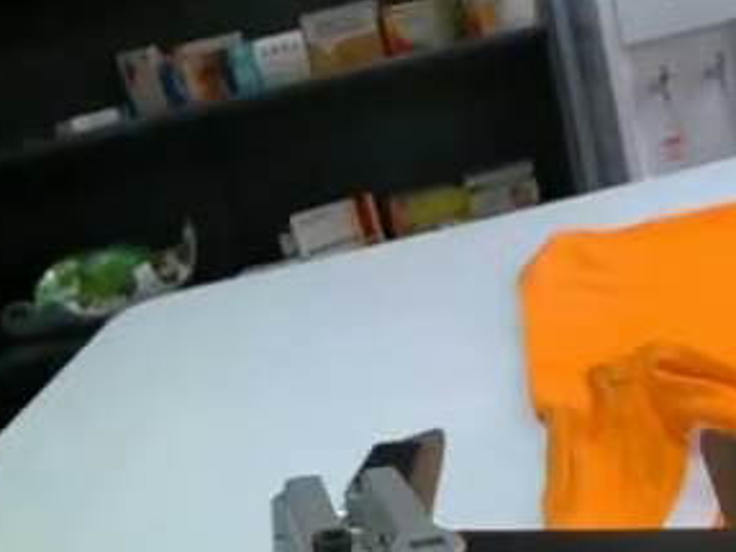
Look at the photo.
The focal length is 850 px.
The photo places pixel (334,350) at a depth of 0.47 metres.
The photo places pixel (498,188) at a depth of 1.76 metres.
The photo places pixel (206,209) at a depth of 1.93 metres.
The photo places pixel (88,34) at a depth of 1.84 metres.
